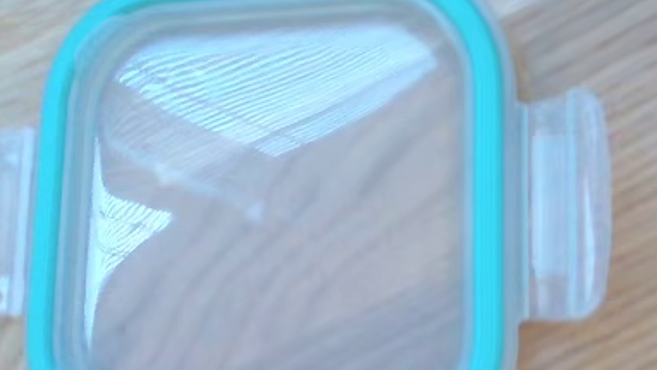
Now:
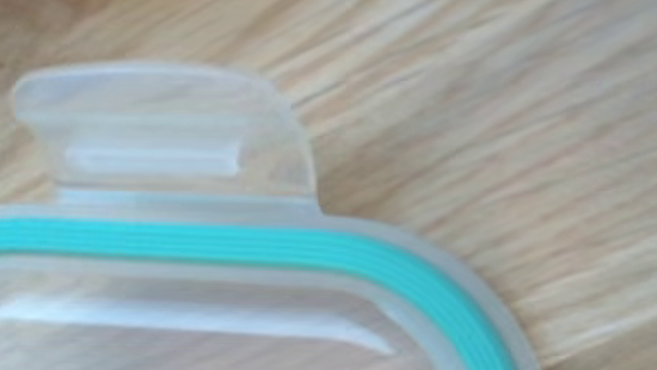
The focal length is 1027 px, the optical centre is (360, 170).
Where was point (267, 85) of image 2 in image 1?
out of view
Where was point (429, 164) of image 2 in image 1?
out of view
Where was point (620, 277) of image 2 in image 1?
out of view
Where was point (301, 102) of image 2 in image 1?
out of view
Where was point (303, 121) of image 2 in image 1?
out of view
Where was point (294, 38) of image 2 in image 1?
out of view
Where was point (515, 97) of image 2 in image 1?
out of view
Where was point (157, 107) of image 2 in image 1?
out of view
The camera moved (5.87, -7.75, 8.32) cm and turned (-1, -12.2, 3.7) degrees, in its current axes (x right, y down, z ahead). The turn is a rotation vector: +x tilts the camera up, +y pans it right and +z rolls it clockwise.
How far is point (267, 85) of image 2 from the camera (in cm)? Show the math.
Match in image 1: out of view, so can't triangulate
Depth ≈ 19.0 cm
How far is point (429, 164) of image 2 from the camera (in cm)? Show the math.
Match in image 1: out of view, so can't triangulate
Depth ≈ 17.2 cm
